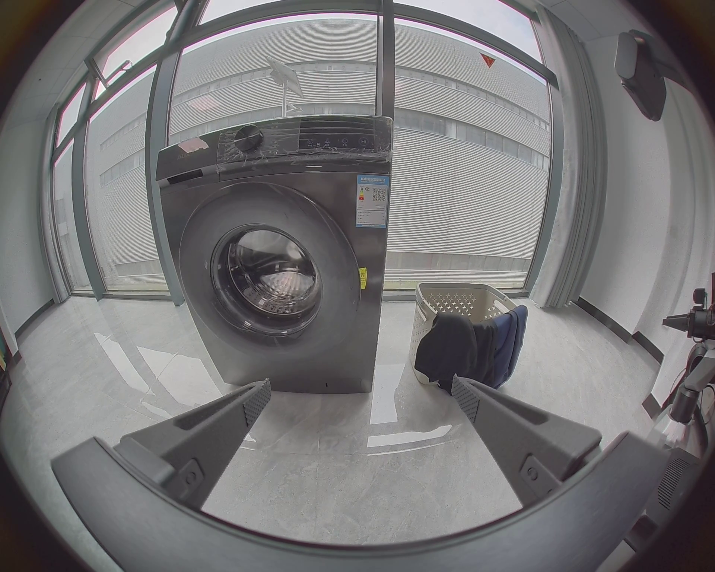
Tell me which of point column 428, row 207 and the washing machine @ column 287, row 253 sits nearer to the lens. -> the washing machine @ column 287, row 253
